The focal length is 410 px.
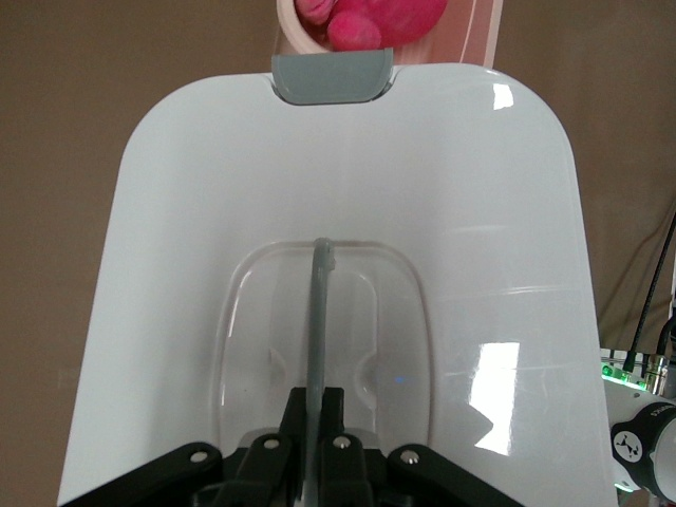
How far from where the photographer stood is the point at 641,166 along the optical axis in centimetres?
70.6

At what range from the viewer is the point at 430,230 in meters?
0.186

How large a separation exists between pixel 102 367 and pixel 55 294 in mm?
322

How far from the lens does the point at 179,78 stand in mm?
469

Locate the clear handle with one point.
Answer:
(320, 317)

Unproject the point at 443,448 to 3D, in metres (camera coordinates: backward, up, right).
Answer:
(-0.164, -0.077, 0.041)

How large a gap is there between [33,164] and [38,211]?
5.0 centimetres

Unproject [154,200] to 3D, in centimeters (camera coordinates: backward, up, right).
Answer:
(-19.3, 2.7, -8.8)

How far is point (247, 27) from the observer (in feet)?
1.619

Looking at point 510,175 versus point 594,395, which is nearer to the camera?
point 594,395

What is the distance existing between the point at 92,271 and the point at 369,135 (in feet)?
1.251

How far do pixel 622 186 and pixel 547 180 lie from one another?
65.2cm

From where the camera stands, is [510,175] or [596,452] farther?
[510,175]

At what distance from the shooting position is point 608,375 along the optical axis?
0.649m

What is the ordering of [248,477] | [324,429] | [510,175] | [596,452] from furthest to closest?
[510,175] > [596,452] > [324,429] > [248,477]

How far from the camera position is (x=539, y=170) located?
0.178m

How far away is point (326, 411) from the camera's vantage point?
0.140m

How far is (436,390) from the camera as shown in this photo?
0.171m
